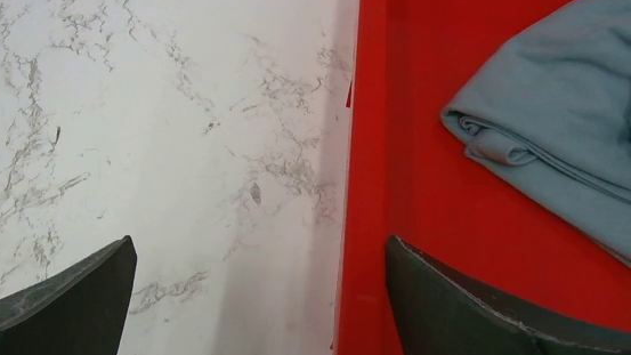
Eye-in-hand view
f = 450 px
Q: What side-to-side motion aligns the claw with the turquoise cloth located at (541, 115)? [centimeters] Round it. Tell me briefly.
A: 16 cm to the right.
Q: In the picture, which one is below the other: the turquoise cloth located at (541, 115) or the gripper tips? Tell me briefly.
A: The gripper tips appear below the turquoise cloth located at (541, 115) in the picture.
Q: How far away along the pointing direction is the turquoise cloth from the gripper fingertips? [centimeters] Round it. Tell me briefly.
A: Something like 11 cm.
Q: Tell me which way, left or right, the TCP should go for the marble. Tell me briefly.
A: Left, that's it.
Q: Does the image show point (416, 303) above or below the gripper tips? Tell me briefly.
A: Point (416, 303) appears below the gripper tips in the image.
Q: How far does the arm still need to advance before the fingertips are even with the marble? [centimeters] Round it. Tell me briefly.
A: 17 cm in the pointing direction.
